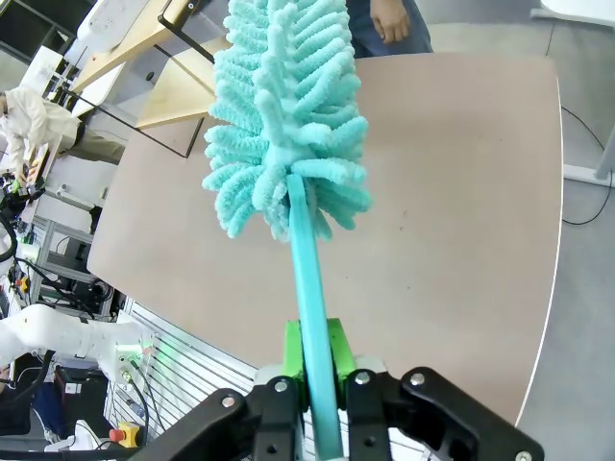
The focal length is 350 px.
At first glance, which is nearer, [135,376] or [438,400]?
[438,400]

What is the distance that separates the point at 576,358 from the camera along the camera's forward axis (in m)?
0.826

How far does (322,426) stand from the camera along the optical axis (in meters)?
0.113

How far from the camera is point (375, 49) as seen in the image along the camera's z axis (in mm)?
862

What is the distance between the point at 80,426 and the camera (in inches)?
33.73

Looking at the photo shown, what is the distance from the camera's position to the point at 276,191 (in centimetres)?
14.4

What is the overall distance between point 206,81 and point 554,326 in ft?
3.898

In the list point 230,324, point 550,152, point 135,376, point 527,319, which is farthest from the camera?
point 135,376

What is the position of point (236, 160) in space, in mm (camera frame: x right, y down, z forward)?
(-33, -36, 157)

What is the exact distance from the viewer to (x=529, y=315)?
0.355 m

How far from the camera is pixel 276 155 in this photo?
0.143 metres

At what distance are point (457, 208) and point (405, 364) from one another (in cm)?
22.1

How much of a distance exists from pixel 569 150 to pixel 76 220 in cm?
398.2

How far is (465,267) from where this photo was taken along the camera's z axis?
1.367 feet

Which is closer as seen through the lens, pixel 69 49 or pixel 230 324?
pixel 230 324

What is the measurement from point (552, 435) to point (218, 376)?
3.461ft

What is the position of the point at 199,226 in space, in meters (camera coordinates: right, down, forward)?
(-0.230, -0.025, 0.709)

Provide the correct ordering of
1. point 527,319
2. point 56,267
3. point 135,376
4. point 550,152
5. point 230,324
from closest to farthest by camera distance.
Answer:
point 527,319, point 550,152, point 230,324, point 135,376, point 56,267

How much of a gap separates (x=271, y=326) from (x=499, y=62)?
1.895 ft

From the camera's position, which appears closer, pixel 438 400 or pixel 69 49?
pixel 438 400

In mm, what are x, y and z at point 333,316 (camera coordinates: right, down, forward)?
(38, 115, 494)

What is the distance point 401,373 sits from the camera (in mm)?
421

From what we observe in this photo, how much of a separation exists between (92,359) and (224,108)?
3.169 ft
